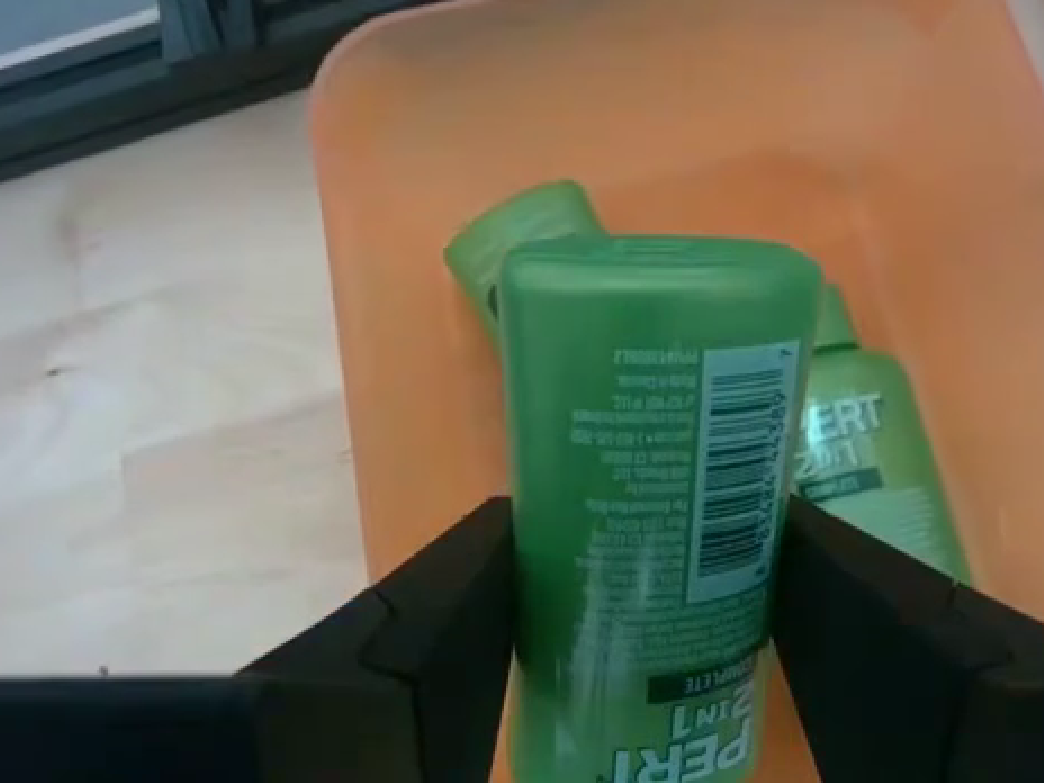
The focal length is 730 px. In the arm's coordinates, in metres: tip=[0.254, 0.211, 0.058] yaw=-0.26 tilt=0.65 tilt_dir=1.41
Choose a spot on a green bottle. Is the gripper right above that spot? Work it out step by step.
Green bottle: pixel (646, 507)
Where the gripper would land: (646, 517)
Offset right in the image ≈ 0.000 m
Offset up in the image ≈ -0.003 m
Image right, in the arm's axes = (cos(yaw), sin(yaw)) = (cos(-0.26), sin(-0.26)) = (0.966, -0.257)
Image up, in the arm's axes = (-sin(yaw), cos(yaw)) = (0.257, 0.966)
Move = offset right * image right + offset up * image up = 0.000 * (0.966, -0.257) + (-0.003) * (0.257, 0.966) = (-0.001, -0.003) m
Target = tip + move = (0.254, 0.211) + (-0.001, -0.003) = (0.253, 0.208) m
Distance to move = sqrt((-0.001)^2 + (-0.003)^2) = 0.003 m
Lined up (within 0.02 m)? 0.003 < 0.02, so yes
